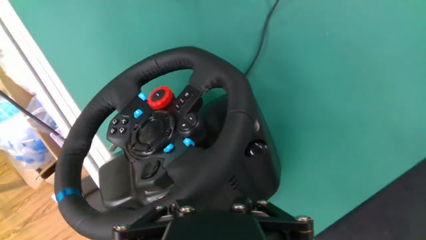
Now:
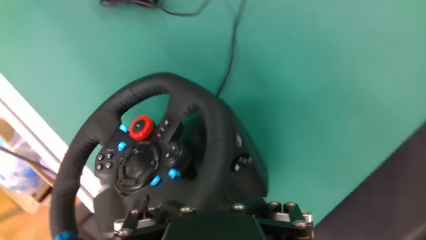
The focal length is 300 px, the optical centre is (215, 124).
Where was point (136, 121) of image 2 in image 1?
[156, 90]
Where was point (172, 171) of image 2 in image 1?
[186, 139]
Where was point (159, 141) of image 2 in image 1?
[176, 112]
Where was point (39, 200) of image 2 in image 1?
[43, 175]
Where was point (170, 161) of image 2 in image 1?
[185, 130]
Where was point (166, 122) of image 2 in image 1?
[187, 94]
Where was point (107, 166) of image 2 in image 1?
[120, 130]
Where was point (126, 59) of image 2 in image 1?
[154, 34]
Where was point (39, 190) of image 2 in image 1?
[45, 165]
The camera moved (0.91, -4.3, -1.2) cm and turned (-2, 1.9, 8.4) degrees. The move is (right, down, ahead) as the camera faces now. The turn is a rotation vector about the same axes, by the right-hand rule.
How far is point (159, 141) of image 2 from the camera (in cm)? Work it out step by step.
Match in image 1: (176, 112)
Lens distortion: small
Corrected for the turn = (176, 112) rotated by (2, -1.9, -8.4) degrees = (164, 108)
Disparity in y = 108 - 141 = -33 px
Pixels from centre = 108 - 124 = -16 px
Depth = (focal length × move down - pixels from centre × move ahead) / disparity = (300 × (-4.3) - (-16) × (-1.2)) / (-33) = (-1290 - 19.2) / (-33) = -1309.2 / (-33) = 39.7 cm
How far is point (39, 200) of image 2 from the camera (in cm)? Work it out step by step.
Match in image 1: (43, 175)
Lens distortion: small
Corrected for the turn = (43, 175) rotated by (2, -1.9, -8.4) degrees = (40, 191)
Disparity in y = 191 - 200 = -9 px, too small to triangulate
Depth ≈ 128.6 cm
